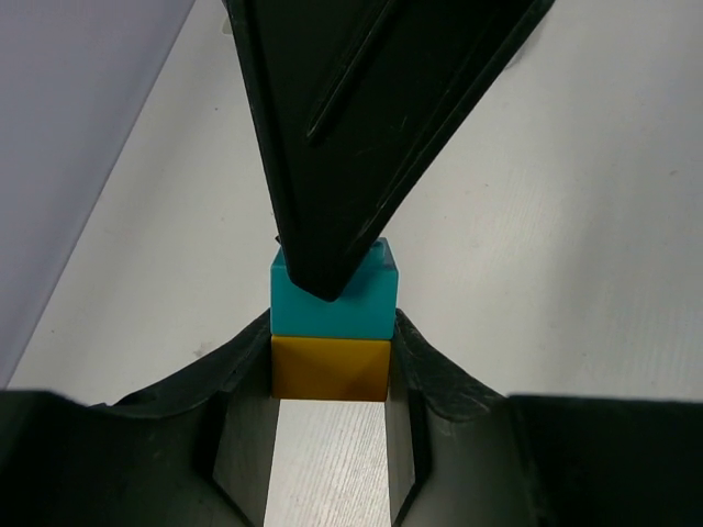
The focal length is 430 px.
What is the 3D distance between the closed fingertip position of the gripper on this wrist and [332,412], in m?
0.222

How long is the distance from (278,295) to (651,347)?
28.1 cm

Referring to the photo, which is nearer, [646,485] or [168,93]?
[646,485]

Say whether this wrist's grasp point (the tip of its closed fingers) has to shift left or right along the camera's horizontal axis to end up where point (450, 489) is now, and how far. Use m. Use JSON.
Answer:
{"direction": "right", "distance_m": 0.020}

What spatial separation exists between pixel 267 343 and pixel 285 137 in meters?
0.054

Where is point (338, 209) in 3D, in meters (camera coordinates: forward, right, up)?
(0.093, -0.002, 0.013)

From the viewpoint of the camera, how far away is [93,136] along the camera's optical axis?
558 millimetres

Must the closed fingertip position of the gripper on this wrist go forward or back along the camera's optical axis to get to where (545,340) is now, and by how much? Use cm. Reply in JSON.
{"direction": "forward", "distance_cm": 15.5}

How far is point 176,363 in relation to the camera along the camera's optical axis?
42.2cm

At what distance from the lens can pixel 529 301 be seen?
317mm

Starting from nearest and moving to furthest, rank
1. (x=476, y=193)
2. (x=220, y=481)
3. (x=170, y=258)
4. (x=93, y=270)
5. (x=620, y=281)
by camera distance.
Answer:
1. (x=220, y=481)
2. (x=620, y=281)
3. (x=476, y=193)
4. (x=170, y=258)
5. (x=93, y=270)

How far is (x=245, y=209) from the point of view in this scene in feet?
1.473

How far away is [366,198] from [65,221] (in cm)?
59.0

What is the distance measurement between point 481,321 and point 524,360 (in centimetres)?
4.1

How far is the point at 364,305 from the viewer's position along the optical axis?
109 millimetres

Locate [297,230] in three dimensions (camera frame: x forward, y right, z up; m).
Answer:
(0.096, -0.011, 0.009)

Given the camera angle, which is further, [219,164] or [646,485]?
[219,164]

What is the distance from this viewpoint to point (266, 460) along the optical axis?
11.8 centimetres

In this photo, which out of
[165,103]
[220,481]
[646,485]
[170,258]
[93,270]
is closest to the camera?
[646,485]

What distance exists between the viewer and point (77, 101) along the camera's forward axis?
53.0 centimetres

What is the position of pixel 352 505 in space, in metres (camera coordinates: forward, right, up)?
(0.320, 0.004, -0.177)

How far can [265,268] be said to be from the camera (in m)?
0.416

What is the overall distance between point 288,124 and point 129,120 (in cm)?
60.0

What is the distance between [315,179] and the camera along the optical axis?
91 millimetres

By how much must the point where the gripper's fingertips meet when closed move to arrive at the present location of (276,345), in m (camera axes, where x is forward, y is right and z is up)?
(-0.038, -0.013, -0.003)

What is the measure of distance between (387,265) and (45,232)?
0.578 metres

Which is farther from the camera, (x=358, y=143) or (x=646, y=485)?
(x=358, y=143)
